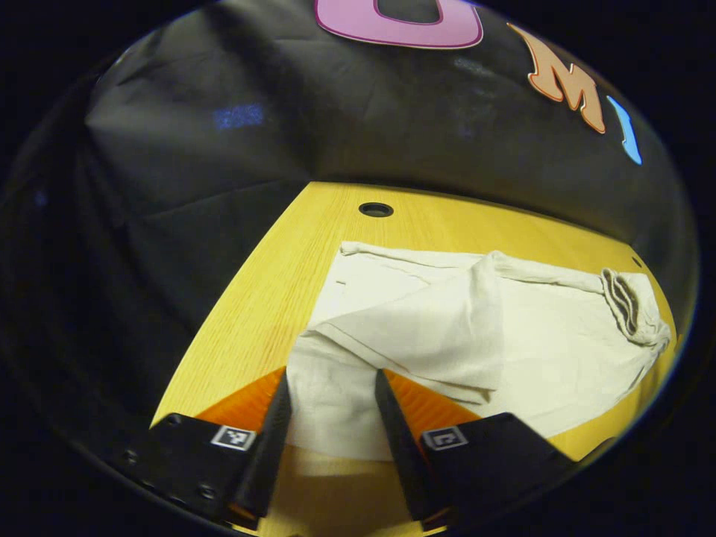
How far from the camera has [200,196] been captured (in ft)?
1.226

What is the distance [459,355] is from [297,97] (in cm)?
46.2

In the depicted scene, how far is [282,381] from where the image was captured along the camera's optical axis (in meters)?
0.119

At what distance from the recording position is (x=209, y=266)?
486 millimetres

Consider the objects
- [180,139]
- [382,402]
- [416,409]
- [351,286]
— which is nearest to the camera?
[416,409]

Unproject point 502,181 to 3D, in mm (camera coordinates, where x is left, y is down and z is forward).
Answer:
(-307, -206, 405)

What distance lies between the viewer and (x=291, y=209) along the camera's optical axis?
374 millimetres

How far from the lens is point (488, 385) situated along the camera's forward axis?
0.129 metres

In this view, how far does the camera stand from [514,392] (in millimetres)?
126

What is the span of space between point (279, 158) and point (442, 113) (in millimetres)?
318

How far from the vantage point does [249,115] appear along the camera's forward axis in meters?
0.305

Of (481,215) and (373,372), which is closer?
(373,372)

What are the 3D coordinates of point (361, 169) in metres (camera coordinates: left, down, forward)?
(-0.010, -0.221, 0.434)

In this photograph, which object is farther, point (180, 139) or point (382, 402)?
point (180, 139)

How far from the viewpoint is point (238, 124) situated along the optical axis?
1.022 feet

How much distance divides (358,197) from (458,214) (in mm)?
182

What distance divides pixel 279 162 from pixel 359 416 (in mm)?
464

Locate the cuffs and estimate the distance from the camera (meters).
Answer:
(332, 403), 0.123 meters
